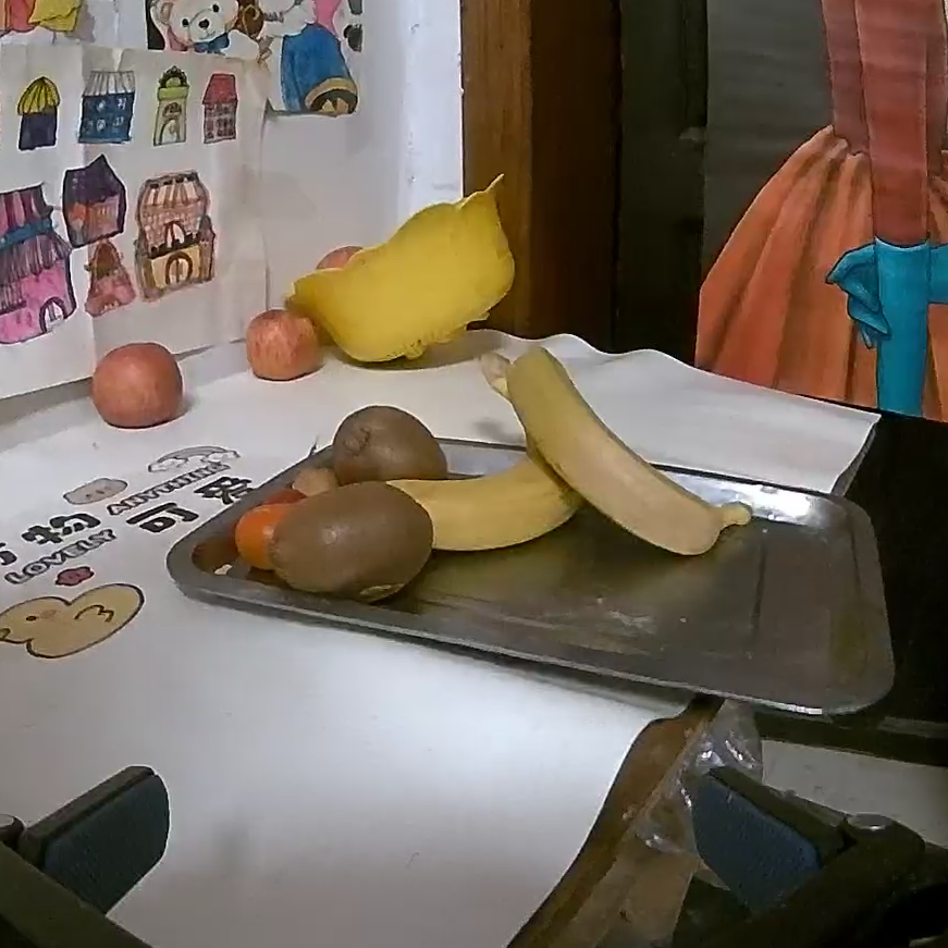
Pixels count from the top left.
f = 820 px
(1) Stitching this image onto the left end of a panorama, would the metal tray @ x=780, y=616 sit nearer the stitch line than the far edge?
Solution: yes
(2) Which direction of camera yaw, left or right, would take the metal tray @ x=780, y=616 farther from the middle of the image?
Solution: left
